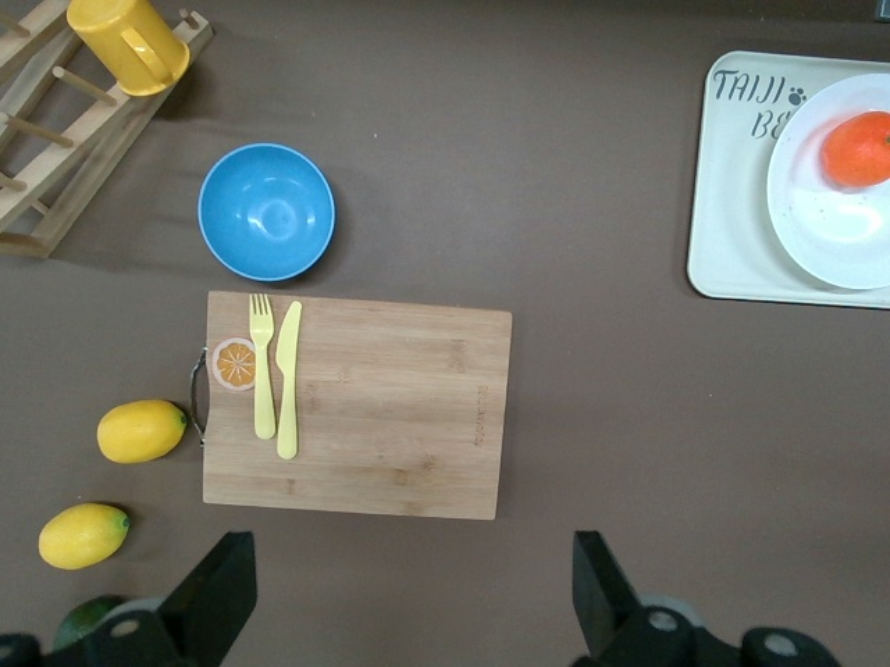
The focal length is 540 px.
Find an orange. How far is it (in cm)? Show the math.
Location: (854, 153)
Edge pixels: (855, 117), (855, 186)
Apparent size = 186 − 117 = 69 px
Actual size ≈ 7.0 cm
Depth = focal length × actual size / apparent size = 540 × 7.0 / 69 = 54.8 cm
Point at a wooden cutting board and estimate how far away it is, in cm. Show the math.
Location: (399, 381)
Edge pixels: (210, 396), (504, 415)
Apparent size = √((504 − 210)² + (415 − 396)²) = 295 px
Actual size ≈ 32.1 cm
Depth = focal length × actual size / apparent size = 540 × 32.1 / 295 = 58.8 cm
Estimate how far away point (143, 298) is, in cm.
58.2
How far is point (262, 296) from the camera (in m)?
0.571
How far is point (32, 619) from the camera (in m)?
0.608
